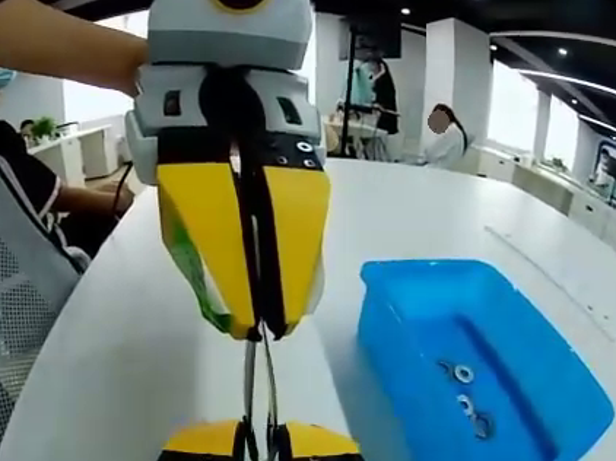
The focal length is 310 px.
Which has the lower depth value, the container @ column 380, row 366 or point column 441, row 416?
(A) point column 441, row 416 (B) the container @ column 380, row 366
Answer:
A
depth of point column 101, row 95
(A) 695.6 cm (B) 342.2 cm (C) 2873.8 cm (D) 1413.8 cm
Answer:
B
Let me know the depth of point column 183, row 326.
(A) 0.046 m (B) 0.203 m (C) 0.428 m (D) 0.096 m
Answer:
B
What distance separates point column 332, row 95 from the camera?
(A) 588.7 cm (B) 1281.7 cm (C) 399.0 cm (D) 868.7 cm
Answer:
C
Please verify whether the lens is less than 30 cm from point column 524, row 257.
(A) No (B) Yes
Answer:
A
